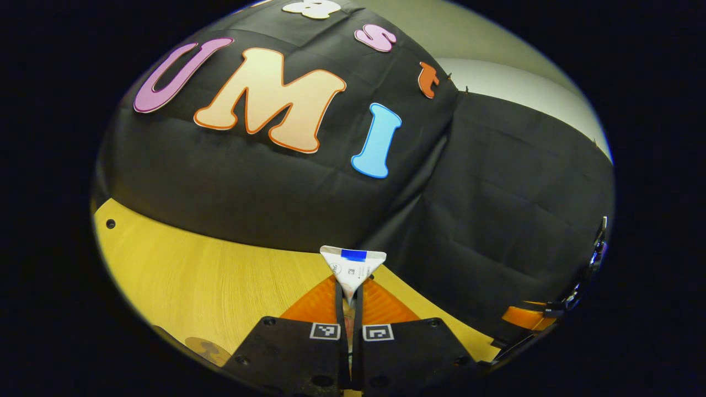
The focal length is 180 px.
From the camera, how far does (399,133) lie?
0.590m

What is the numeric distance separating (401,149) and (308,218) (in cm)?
43.7

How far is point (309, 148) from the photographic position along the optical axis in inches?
17.78

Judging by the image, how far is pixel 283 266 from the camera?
0.439 m

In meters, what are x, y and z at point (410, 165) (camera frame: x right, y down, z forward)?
(0.233, -0.178, 0.669)

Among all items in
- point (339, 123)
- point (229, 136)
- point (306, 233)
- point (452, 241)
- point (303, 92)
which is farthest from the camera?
point (452, 241)

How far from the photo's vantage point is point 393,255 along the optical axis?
2.587 ft

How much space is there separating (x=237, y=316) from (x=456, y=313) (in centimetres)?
87.2

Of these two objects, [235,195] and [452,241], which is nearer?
[235,195]

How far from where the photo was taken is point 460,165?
65.8 cm

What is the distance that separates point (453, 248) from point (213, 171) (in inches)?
35.30

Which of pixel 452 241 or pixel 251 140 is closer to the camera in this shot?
pixel 251 140

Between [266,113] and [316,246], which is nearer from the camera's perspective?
[266,113]

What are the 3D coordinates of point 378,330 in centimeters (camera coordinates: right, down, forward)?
(1.2, 6.9, 6.4)

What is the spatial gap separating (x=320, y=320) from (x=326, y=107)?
1.713ft

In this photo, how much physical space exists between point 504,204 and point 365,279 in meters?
0.776

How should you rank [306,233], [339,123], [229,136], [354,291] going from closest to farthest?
[354,291], [229,136], [339,123], [306,233]

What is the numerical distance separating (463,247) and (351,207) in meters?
0.513

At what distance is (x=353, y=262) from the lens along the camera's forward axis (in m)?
0.135

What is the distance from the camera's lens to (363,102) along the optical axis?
1.559 ft

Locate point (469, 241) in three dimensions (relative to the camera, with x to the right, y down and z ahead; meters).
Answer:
(0.490, 0.177, 0.610)

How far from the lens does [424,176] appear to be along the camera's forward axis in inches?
29.29

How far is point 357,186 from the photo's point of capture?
0.565 meters
